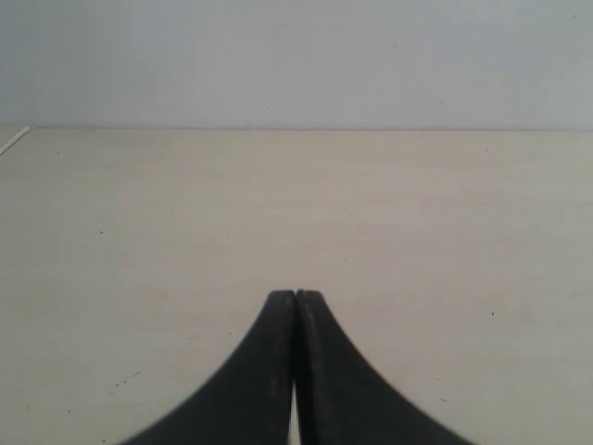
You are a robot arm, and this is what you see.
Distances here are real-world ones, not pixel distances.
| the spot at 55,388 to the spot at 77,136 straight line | 435 mm. |
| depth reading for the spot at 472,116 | 663 mm. |
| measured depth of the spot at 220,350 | 341 mm. |
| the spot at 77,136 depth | 659 mm. |
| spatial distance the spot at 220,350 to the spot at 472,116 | 506 mm. |
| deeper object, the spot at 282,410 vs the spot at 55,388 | The spot at 55,388. |
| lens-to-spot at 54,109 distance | 674 mm. |
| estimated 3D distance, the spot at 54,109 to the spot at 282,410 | 720 mm. |
